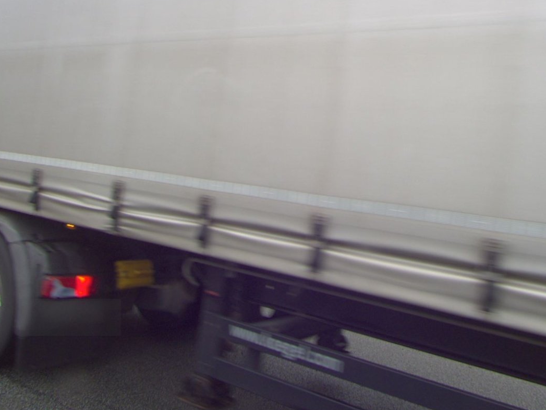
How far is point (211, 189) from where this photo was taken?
2476 mm

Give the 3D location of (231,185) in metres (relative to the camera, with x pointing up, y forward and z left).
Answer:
(0.09, 2.40, 0.19)

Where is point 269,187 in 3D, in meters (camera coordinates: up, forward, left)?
(0.08, 2.32, 0.01)

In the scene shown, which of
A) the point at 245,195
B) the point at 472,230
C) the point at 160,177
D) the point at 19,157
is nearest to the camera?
the point at 472,230

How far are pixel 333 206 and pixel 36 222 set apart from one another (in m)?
2.42

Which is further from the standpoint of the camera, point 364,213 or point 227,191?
point 227,191

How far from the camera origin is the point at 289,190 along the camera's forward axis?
226 centimetres

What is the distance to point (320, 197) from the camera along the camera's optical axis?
7.02ft

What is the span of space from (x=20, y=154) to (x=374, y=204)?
2602mm

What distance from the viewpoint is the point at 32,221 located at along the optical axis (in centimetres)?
362

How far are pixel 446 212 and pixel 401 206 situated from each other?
18cm

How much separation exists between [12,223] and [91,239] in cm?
189

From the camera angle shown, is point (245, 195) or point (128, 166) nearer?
point (245, 195)

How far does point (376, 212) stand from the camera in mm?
1991

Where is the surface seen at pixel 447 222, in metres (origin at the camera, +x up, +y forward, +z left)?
(-0.06, 1.88, -0.65)

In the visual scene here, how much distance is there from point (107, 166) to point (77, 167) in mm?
317

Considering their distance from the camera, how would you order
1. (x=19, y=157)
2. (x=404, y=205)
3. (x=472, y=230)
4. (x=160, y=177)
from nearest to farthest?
(x=472, y=230) < (x=404, y=205) < (x=160, y=177) < (x=19, y=157)

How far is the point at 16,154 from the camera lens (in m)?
3.56

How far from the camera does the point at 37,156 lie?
3431 millimetres

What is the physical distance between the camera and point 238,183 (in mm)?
2416

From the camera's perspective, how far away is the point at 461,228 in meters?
1.85

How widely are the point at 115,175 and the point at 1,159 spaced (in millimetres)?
1278

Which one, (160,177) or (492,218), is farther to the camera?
(160,177)
